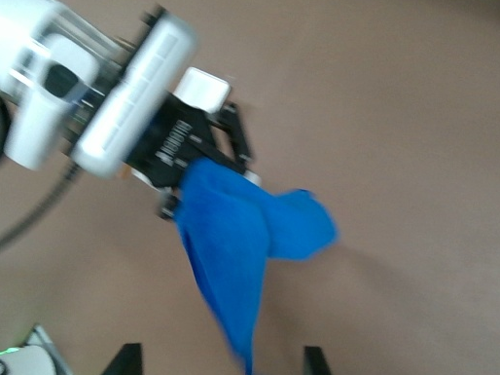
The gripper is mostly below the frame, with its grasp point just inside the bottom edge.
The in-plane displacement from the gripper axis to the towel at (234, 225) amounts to 0.2 centimeters right and 4.8 centimeters up.
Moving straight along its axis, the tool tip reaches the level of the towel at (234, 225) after 10.0 centimeters.
